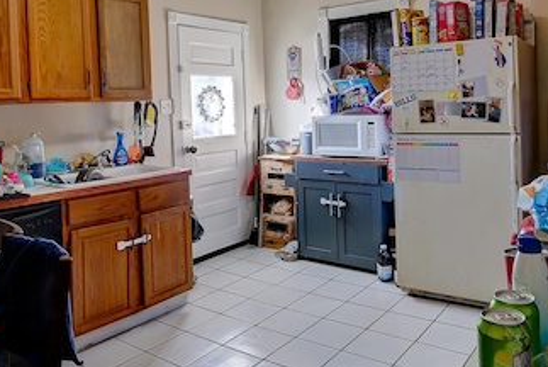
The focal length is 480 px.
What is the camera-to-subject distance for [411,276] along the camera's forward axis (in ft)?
11.4

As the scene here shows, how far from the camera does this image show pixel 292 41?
15.4 feet

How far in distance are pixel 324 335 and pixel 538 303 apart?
2.12 meters

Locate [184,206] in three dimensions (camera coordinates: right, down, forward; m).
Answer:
(-0.63, 0.14, 3.43)

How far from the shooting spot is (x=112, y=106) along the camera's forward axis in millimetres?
3613

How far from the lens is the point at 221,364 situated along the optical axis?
2725 millimetres

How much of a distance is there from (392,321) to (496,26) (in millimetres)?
2041

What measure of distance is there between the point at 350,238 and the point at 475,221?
1128 mm

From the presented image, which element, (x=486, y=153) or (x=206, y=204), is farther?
(x=206, y=204)

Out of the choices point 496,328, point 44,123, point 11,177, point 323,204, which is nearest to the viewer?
point 496,328

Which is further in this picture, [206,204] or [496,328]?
[206,204]

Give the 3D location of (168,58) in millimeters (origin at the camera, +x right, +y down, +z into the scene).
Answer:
(-885, -1060, 3963)

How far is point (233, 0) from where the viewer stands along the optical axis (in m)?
4.52

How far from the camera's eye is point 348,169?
3.91 m

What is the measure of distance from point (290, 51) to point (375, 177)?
66.9 inches

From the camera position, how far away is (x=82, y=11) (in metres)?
2.99

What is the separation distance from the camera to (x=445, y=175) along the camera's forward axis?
3.20 m

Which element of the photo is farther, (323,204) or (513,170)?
(323,204)

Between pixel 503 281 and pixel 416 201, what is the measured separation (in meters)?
0.70

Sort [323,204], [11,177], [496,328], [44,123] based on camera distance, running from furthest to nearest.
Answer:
1. [323,204]
2. [44,123]
3. [11,177]
4. [496,328]

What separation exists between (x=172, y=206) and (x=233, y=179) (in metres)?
1.37

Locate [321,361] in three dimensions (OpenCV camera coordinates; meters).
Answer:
(0.25, 0.92, 2.72)

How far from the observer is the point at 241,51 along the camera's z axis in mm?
4631
